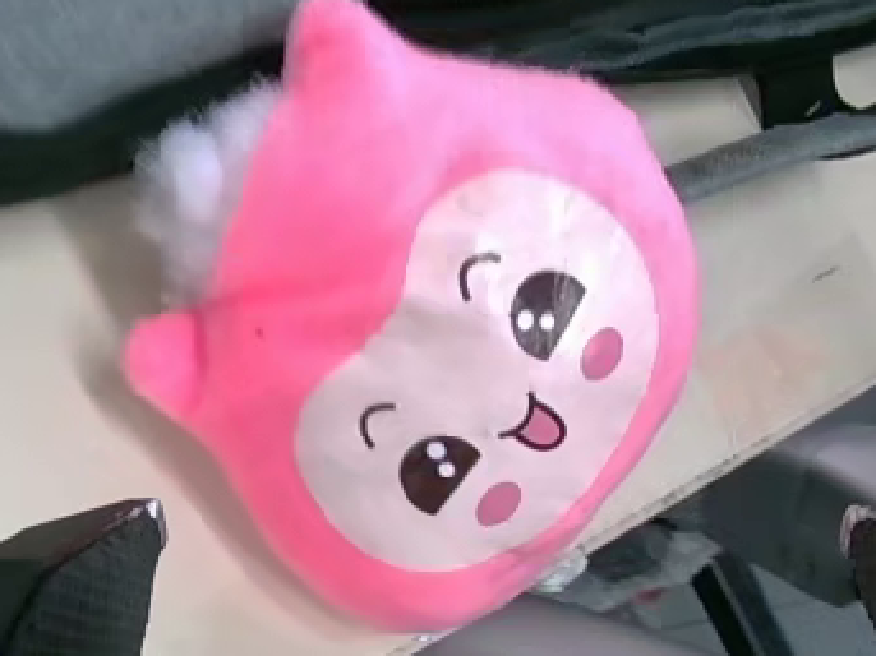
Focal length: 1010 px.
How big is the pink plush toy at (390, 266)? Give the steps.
Actual size ≈ 8.8 cm
Edges: (232, 102), (608, 492)
Size in the image = sqrt((608 - 232)^2 + (492 - 102)^2) = 542 px
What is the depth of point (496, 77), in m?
0.155
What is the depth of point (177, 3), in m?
0.158
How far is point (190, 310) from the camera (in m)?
0.160
